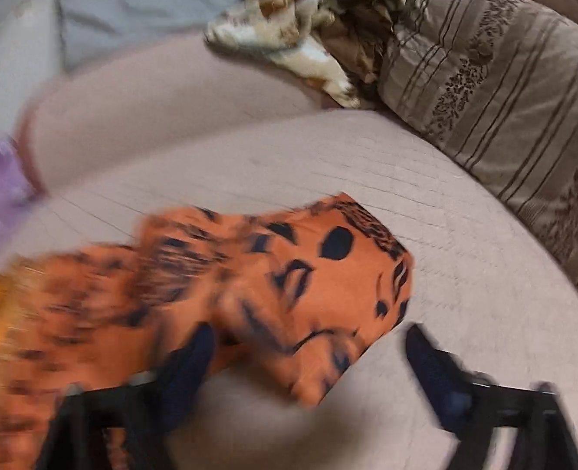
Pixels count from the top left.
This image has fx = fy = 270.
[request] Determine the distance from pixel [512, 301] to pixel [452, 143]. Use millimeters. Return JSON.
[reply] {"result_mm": 286}
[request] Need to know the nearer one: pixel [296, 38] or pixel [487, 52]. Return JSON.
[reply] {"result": "pixel [487, 52]"}
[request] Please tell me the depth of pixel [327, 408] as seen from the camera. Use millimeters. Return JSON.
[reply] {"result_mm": 137}
